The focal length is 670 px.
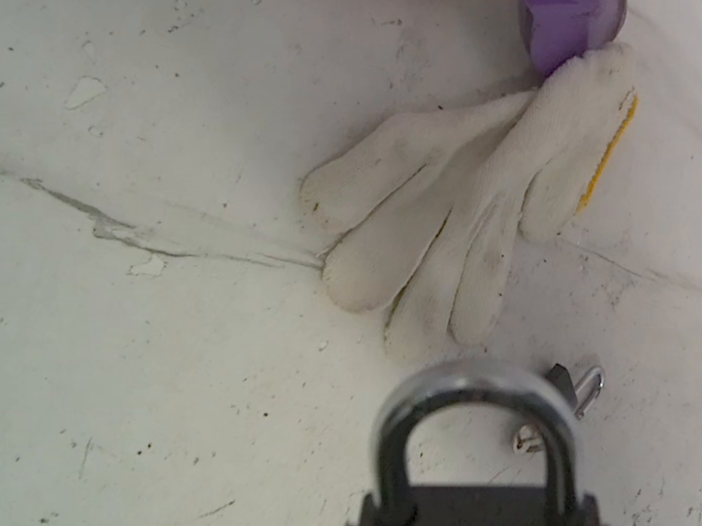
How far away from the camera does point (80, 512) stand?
0.819 ft

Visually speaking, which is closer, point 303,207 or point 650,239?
point 303,207

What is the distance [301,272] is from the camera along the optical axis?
10.68 inches

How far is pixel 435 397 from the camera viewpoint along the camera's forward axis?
8.6cm

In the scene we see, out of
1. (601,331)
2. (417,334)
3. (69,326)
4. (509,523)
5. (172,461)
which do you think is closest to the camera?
(509,523)

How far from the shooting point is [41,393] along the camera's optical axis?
234mm

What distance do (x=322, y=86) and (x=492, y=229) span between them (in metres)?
0.106

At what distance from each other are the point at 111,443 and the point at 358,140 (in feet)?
0.428

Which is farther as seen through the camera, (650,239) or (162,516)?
(650,239)

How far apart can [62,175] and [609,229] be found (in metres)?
0.280

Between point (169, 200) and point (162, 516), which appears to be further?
point (162, 516)

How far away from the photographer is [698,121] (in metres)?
0.402

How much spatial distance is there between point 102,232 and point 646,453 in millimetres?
389

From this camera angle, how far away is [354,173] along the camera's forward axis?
0.261 meters

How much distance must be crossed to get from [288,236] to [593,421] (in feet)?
0.817

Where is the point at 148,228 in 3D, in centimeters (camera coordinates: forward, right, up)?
(23.7, -6.3, 1.2)

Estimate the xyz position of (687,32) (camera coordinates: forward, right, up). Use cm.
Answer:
(37.3, 20.7, 13.3)

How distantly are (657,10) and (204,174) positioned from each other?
27.2 cm

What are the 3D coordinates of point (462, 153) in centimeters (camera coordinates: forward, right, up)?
(28.1, 4.8, 4.4)

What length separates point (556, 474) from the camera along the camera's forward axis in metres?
0.082

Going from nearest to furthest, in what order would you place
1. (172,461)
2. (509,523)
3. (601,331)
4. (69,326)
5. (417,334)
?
(509,523)
(69,326)
(172,461)
(417,334)
(601,331)

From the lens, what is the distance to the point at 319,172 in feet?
0.851

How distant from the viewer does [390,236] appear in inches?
10.97
